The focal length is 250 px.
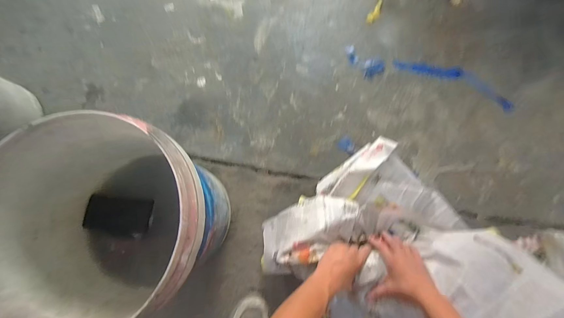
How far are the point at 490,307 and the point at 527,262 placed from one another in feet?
0.372

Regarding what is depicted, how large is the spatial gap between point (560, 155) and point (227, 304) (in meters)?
0.994

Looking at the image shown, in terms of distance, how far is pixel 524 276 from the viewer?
471 mm

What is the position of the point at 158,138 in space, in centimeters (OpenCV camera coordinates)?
(-16.9, -2.7, 33.6)

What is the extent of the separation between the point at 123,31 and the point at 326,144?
0.717 meters

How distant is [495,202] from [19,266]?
1.023 m

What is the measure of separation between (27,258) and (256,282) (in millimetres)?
448

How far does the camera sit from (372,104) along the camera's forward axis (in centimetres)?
72.9

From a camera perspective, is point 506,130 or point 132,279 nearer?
point 132,279

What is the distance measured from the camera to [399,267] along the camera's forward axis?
49.3 centimetres

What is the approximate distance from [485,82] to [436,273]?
59.6cm

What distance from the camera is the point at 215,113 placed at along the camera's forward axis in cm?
72.3

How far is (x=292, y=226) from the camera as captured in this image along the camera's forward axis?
0.596m

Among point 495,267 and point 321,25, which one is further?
point 321,25

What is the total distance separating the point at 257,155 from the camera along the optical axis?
696 millimetres

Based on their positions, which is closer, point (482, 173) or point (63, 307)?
point (63, 307)

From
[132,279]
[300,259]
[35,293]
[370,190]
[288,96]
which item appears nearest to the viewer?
[35,293]

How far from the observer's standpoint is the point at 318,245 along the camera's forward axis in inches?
21.95

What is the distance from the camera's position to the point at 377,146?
25.88 inches

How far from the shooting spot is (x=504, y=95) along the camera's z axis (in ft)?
2.405

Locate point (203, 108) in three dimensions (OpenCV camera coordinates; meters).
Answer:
(-0.233, -0.149, 0.726)

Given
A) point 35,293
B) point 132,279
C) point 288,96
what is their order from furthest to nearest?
1. point 288,96
2. point 132,279
3. point 35,293

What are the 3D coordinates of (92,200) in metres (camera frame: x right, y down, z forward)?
(-0.400, 0.086, 0.518)
